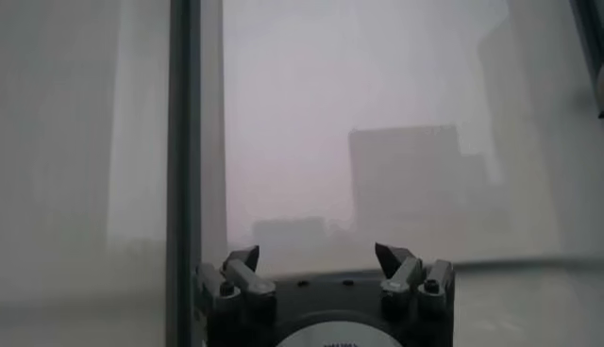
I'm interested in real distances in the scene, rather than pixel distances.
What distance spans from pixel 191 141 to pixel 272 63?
0.358 meters

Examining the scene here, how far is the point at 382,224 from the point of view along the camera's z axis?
2.929 ft

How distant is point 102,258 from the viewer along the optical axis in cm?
88.7

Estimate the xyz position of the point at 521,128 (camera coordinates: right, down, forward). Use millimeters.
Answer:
(658, -152, 932)

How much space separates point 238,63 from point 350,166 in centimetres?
49.1

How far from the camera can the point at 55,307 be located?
854 millimetres

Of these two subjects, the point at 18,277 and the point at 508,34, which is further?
the point at 508,34

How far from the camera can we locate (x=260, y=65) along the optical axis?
3.282 ft

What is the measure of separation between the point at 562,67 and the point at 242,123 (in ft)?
3.355

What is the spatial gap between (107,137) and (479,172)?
3.721ft

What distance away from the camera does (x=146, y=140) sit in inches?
37.62

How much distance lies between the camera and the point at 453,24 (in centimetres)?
100.7

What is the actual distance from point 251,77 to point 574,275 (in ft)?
3.575

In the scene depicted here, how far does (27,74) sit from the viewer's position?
3.230 feet

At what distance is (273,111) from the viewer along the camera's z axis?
971mm

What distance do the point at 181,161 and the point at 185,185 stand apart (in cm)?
7.5

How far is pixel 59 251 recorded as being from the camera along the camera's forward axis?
2.915 ft

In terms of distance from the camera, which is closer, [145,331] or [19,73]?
[145,331]

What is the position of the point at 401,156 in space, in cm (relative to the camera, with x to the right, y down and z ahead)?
(29.2, -6.6, 93.2)

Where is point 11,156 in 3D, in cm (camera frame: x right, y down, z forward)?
(-89.2, -7.0, 93.9)
